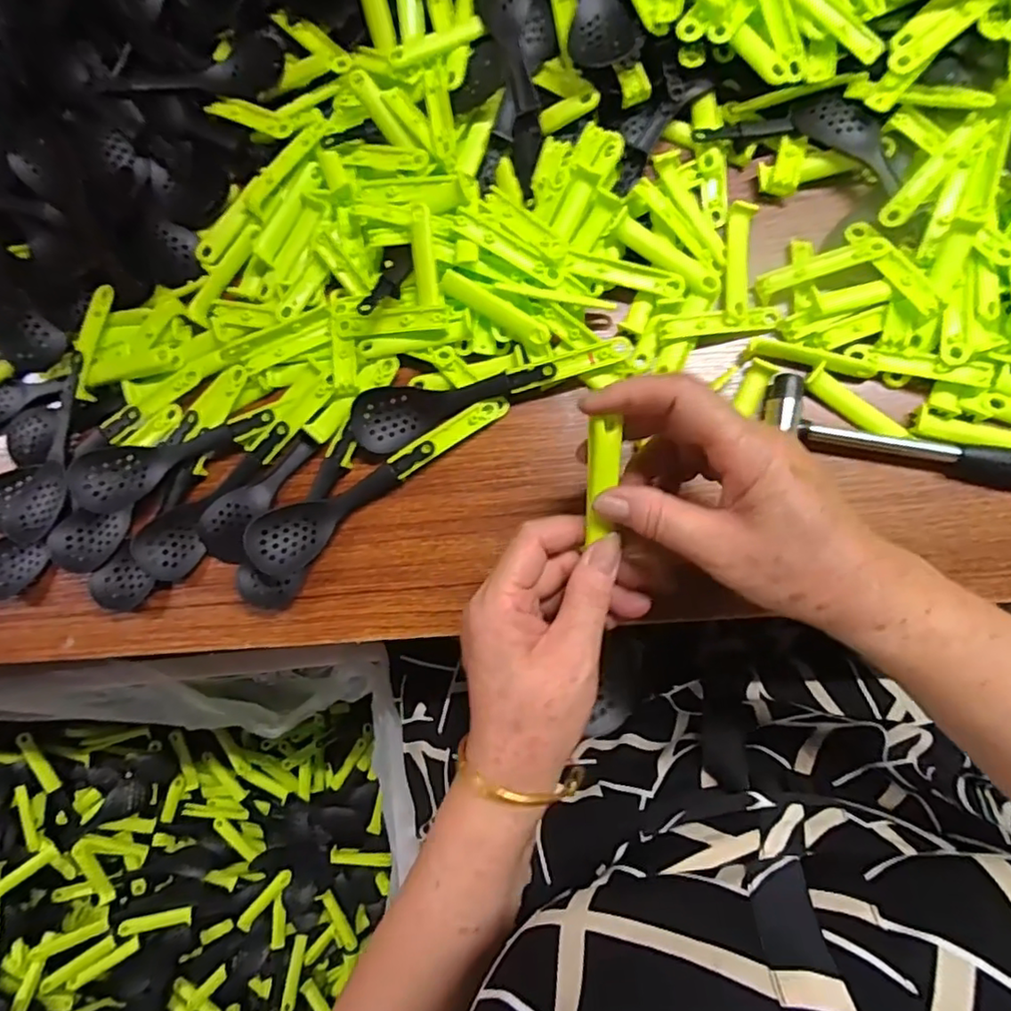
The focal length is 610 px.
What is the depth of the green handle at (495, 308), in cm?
37.7
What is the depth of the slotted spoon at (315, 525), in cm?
37.8
